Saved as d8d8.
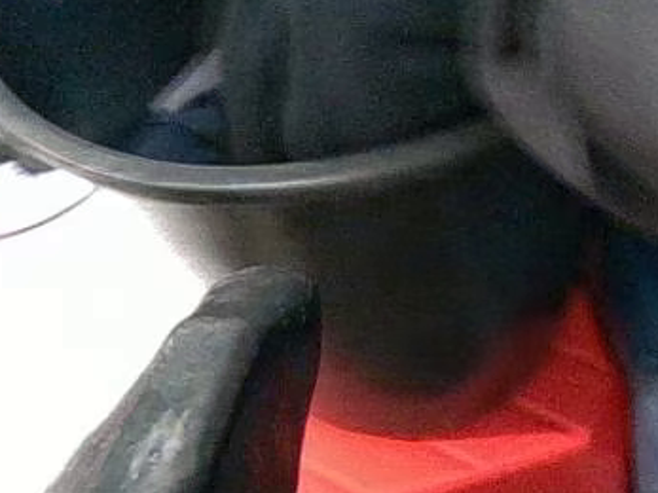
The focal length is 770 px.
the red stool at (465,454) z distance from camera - 0.443 m
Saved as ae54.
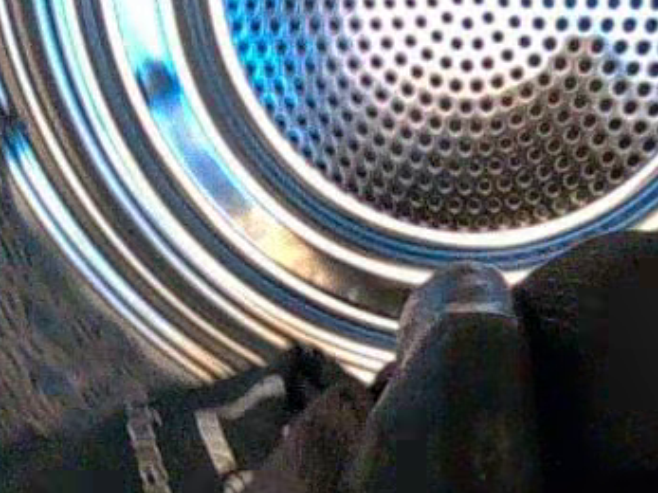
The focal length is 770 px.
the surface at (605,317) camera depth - 0.080 m
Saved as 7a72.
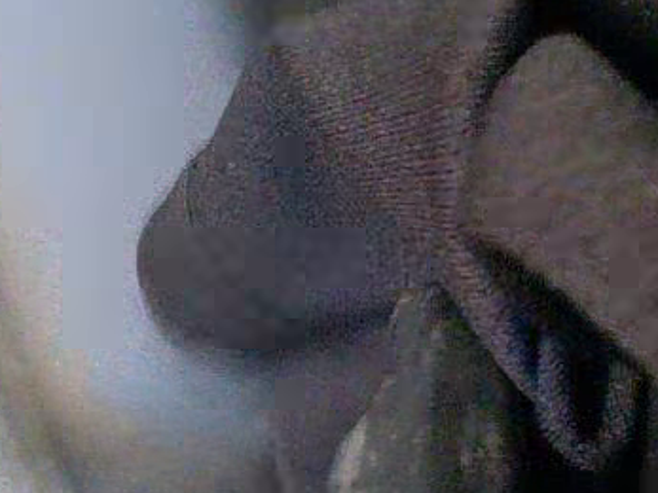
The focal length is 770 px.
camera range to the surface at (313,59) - 0.087 m
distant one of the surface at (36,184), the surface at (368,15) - The surface at (36,184)
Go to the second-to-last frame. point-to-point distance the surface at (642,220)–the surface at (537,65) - 0.117 m
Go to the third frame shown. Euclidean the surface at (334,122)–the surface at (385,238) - 0.014 m
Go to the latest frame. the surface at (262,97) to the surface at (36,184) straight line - 0.077 m
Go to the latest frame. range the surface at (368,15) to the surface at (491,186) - 0.029 m
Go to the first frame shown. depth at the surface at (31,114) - 0.273 m
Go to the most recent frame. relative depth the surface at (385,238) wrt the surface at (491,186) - 0.024 m
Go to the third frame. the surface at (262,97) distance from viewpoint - 0.099 m
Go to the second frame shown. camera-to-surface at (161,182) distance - 0.536 m
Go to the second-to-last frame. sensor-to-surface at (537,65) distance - 0.475 m
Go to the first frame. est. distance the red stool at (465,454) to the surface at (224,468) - 0.405 m
